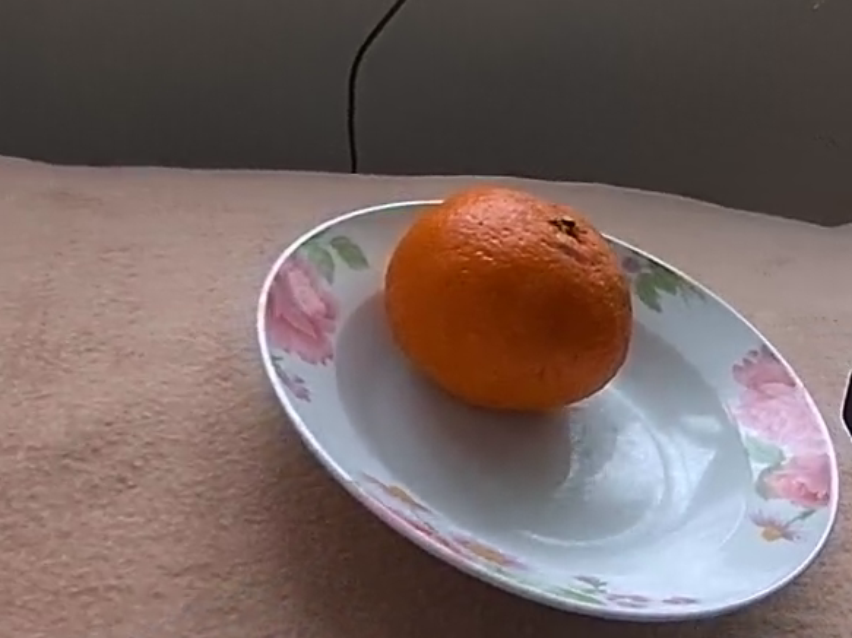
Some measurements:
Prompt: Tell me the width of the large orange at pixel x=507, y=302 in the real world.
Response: Roughly 70 millimeters.

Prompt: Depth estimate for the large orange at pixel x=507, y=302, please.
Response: Close to 236 millimeters.

